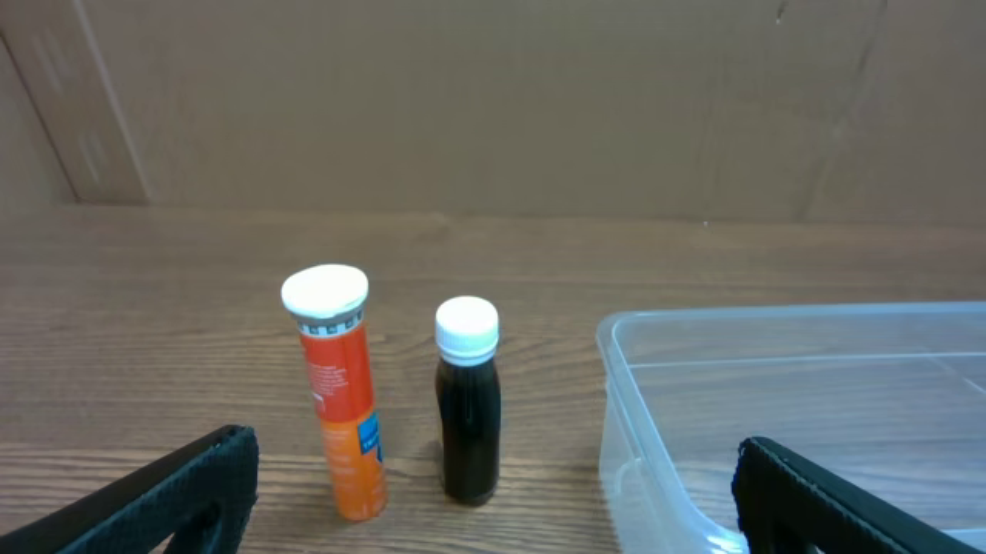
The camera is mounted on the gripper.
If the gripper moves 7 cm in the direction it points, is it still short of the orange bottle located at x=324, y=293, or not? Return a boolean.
True

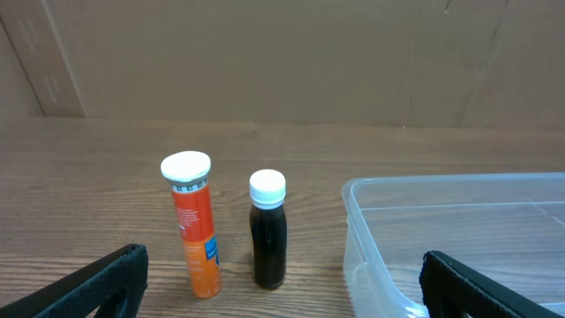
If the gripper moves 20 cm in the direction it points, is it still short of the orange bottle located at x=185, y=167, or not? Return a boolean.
False

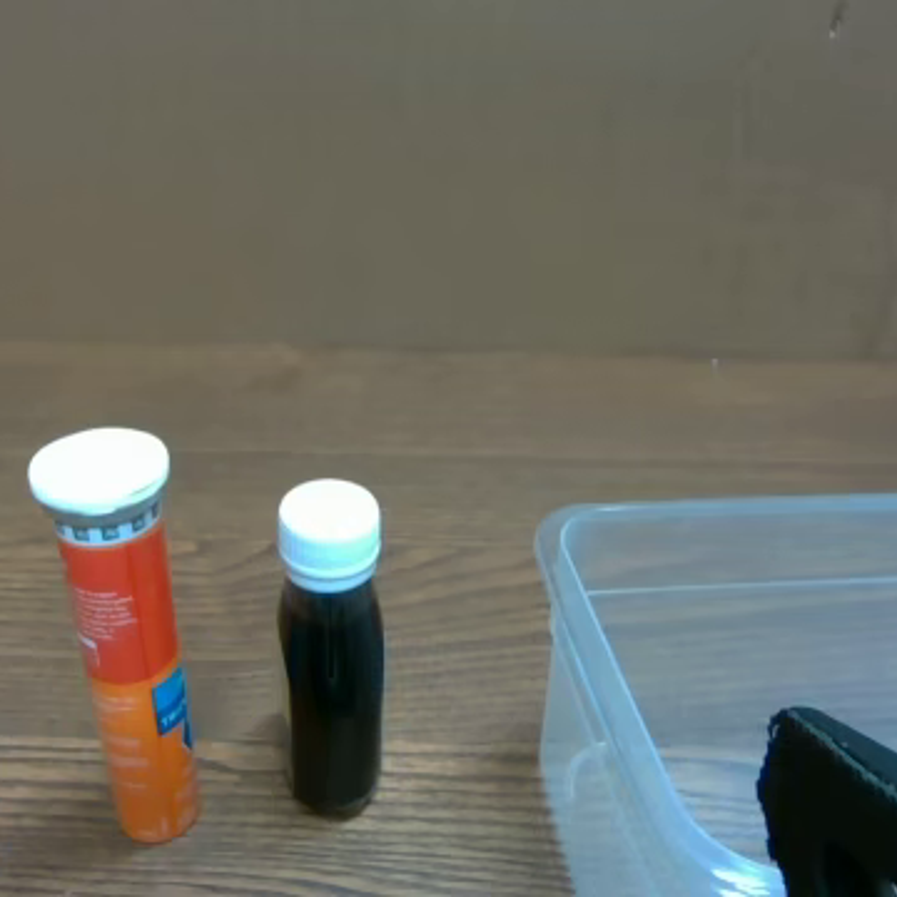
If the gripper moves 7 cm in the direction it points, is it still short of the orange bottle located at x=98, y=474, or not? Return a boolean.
True

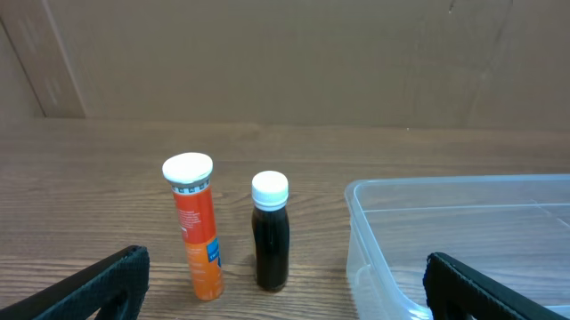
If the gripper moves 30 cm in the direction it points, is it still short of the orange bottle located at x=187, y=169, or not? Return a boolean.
False

